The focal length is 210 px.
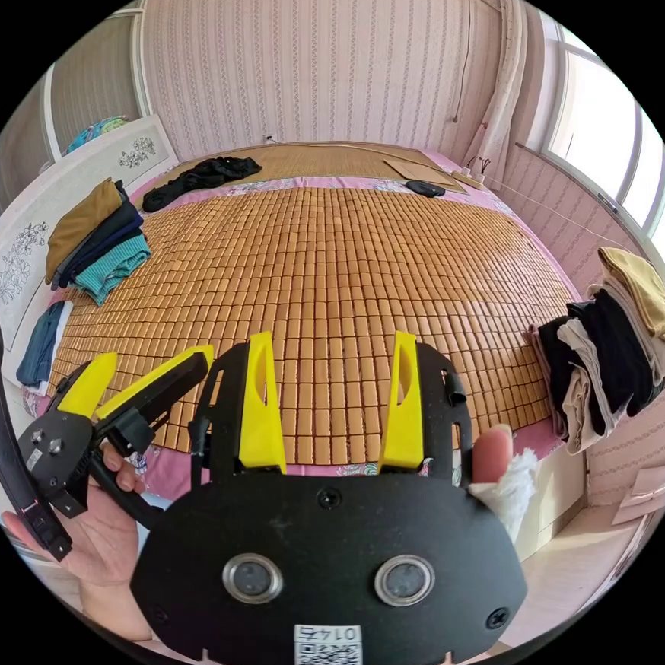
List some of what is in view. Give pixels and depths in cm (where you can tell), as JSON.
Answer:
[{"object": "blue jeans", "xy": [40, 342]}, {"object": "black garment", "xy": [200, 175], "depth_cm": 74.2}, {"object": "mat", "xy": [329, 278], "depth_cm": 43.4}]

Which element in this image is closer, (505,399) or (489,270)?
(505,399)

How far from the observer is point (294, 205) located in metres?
0.613

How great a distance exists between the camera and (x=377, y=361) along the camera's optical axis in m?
0.338

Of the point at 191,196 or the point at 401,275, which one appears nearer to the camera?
the point at 401,275

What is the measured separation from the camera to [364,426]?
28.5 centimetres

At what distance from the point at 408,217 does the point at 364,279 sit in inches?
13.27

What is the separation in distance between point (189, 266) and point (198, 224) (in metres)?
0.221

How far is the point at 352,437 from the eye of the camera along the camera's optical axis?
275 mm

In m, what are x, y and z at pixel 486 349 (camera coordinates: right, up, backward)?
(0.297, -0.033, -0.351)

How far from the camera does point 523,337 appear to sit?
14.39 inches

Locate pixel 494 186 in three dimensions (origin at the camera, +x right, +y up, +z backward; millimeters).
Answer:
(1301, 1170, -1184)

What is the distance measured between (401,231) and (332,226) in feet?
0.630

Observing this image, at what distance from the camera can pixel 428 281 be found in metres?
0.440

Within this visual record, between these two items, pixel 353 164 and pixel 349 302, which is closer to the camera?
pixel 349 302

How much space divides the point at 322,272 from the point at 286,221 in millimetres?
248

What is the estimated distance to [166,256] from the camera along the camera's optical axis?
48.1 cm

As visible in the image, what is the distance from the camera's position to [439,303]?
0.405m
